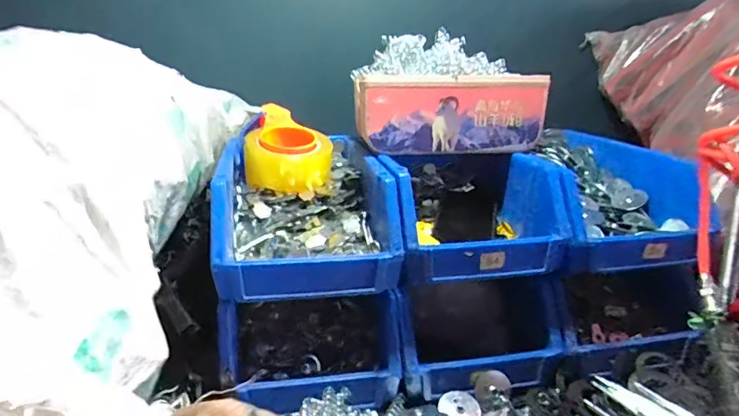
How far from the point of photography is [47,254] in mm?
377

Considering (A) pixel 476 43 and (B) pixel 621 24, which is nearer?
(B) pixel 621 24

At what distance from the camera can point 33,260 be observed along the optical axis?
370mm

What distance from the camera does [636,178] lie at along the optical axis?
693mm

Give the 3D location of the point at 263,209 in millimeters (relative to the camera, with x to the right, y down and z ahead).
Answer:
(-137, 2, 604)

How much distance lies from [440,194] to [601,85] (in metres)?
0.57

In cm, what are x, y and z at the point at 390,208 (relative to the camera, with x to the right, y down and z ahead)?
(2.4, 0.0, 52.1)

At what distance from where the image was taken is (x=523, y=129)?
2.077 feet

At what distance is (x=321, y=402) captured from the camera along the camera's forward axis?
491mm

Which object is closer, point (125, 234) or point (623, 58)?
point (125, 234)

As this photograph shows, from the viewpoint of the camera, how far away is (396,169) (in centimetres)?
55.0

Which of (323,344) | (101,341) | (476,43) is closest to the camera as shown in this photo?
(101,341)

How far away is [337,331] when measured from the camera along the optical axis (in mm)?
626

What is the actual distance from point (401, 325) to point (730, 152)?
375 millimetres

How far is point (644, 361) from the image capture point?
0.60m

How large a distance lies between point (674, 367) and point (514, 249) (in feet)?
0.86

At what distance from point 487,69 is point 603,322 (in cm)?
41.3

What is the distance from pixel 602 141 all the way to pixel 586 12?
0.42 metres

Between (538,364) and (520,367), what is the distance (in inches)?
0.83

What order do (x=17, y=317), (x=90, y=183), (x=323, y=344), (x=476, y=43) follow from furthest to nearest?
(x=476, y=43)
(x=323, y=344)
(x=90, y=183)
(x=17, y=317)

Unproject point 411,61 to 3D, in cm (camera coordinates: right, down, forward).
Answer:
(5.7, -20.1, 63.8)

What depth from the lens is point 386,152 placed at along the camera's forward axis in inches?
24.43

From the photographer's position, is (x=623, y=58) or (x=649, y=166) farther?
(x=623, y=58)
